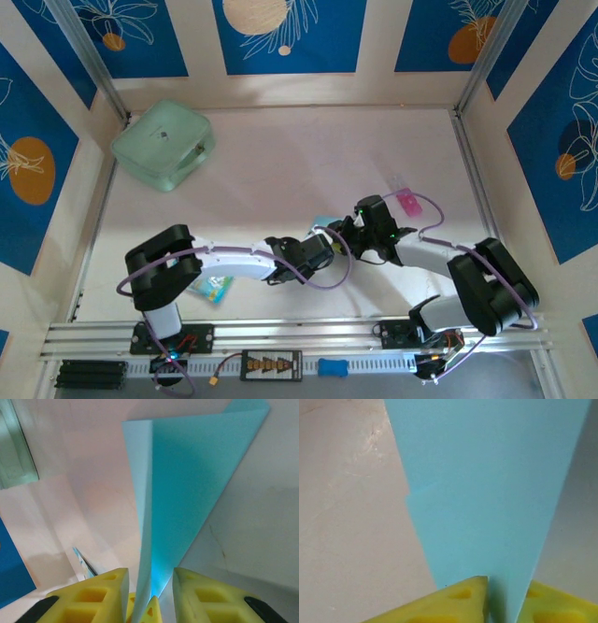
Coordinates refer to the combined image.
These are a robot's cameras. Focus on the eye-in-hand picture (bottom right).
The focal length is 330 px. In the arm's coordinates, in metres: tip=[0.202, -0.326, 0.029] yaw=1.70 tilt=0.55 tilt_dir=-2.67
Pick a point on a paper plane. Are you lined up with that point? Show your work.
Paper plane: pixel (491, 437)
Spot straight below the gripper: (496, 593)
Error right in the picture: about -0.003 m
Error up in the picture: about 0.046 m
Picture right, in the arm's axes = (cos(yaw), sin(yaw)) = (cos(1.70), sin(1.70)) = (-0.129, 0.992)
Picture up, in the arm's axes = (-sin(yaw), cos(yaw)) = (-0.992, -0.129)
Move = error right * picture right + error up * picture up = -0.003 * (-0.129, 0.992) + 0.046 * (-0.992, -0.129) = (-0.045, -0.009) m
Goal = tip + move = (0.202, -0.326) + (-0.045, -0.009) = (0.157, -0.335) m
Distance to move = sqrt((-0.045)^2 + (-0.009)^2) = 0.046 m
Lined up (within 0.02 m)? 0.046 >= 0.02, so no
